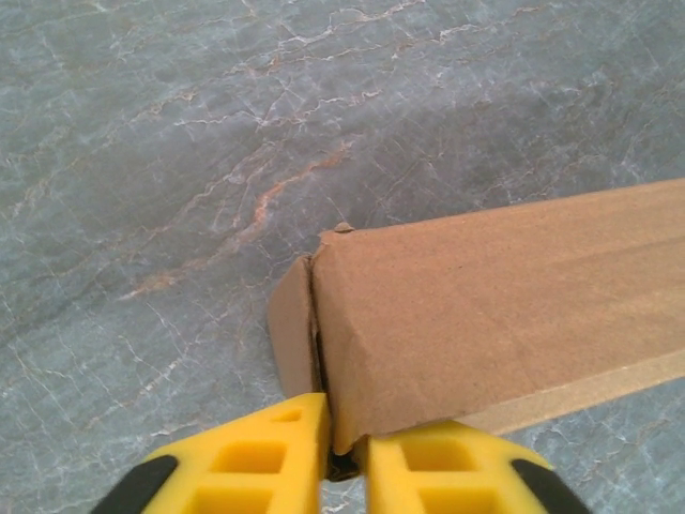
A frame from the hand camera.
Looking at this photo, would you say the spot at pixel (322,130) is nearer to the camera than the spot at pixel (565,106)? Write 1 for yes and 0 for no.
1
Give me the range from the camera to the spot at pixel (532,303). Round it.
0.09m
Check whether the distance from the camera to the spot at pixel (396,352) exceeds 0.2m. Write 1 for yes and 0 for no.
0
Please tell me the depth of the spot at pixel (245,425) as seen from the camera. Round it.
0.07m
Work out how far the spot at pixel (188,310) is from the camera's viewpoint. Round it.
0.25m
